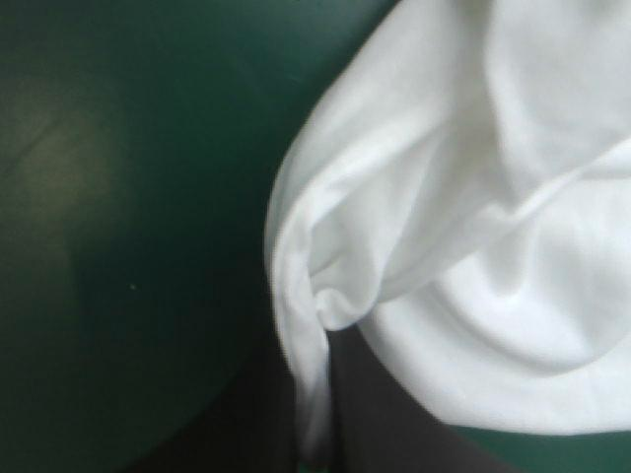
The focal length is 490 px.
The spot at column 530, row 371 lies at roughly 13 cm from the camera.
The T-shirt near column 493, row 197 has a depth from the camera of 11 cm.
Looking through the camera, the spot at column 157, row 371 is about 12 cm away.
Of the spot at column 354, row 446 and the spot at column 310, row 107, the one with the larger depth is the spot at column 310, row 107.
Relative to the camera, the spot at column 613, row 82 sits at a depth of 11 cm.
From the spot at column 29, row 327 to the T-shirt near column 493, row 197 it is 11 cm.
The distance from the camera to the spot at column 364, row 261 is 11 cm.
